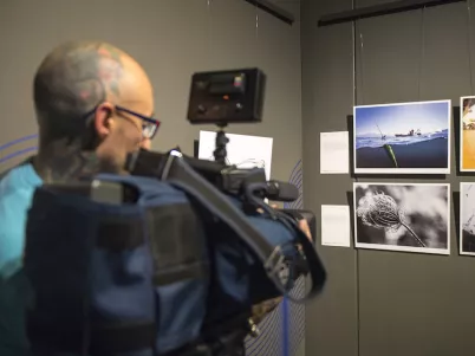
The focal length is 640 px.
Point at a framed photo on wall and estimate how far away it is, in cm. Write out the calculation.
Pixel: (403, 138)
Edge pixels: (355, 142), (450, 134)
Apparent size = sqrt((450 - 355)^2 + (142 - 134)^2) = 95 px
True size ≈ 54.3 cm
Distance = focal length * true size / apparent size = 640 * 54.3 / 95 = 365.8 cm
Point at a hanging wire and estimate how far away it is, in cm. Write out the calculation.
Pixel: (421, 54)
Edge pixels: (418, 99), (424, 7)
Apparent size = sqrt((424 - 418)^2 + (99 - 7)^2) = 92 px
True size ≈ 52.0 cm
Distance = focal length * true size / apparent size = 640 * 52.0 / 92 = 361.7 cm
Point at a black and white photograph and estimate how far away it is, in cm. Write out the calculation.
Pixel: (402, 217)
Edge pixels: (353, 211), (448, 221)
Apparent size = sqrt((448 - 353)^2 + (221 - 211)^2) = 96 px
True size ≈ 54.7 cm
Distance = focal length * true size / apparent size = 640 * 54.7 / 96 = 364.7 cm
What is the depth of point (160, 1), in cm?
293.0
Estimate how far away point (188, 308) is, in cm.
179.8
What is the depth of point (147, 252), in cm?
173.4
